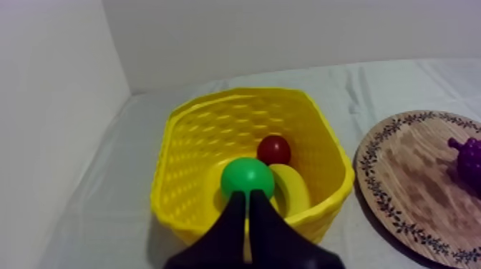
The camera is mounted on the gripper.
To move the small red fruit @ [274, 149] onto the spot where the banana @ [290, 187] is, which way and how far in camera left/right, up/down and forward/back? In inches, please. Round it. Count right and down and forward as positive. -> [0, 2, -2]
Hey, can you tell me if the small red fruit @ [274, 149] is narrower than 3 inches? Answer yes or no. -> Yes.
